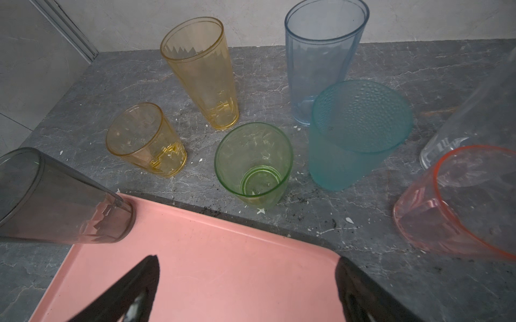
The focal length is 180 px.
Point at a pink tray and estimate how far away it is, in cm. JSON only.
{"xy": [239, 273], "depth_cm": 22.1}
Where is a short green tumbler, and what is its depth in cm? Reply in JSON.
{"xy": [257, 164], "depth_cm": 27.5}
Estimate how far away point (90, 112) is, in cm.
43.6
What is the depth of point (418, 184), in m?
0.17
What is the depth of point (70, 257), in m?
0.27
